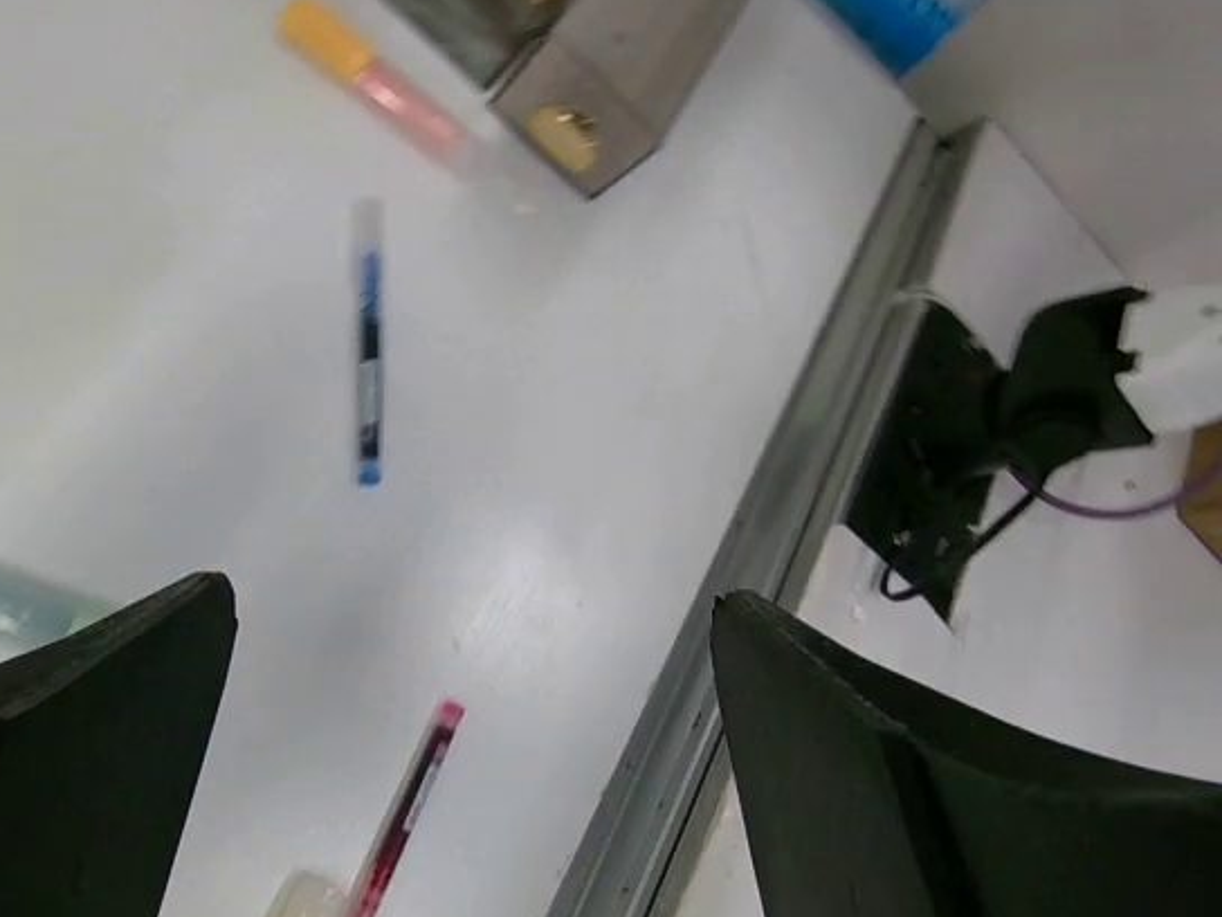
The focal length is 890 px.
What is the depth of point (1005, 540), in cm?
63.2
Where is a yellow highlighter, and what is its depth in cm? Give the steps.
Position in the image: (311, 25)
Endpoints: (287, 8), (461, 157)
Size in the image = sqrt((461 - 287)^2 + (157 - 8)^2) = 229 px
Physical size ≈ 10.7 cm
Distance from the camera = focal length * physical size / size in the image = 890 * 10.7 / 229 = 41.6 cm
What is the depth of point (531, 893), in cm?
41.8
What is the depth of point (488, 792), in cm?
41.7
